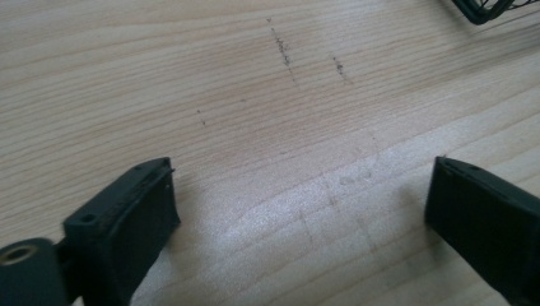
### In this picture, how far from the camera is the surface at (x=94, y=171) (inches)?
4.4 inches

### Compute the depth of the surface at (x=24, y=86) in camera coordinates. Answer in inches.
5.1 inches

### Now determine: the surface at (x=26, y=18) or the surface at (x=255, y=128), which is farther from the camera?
the surface at (x=26, y=18)

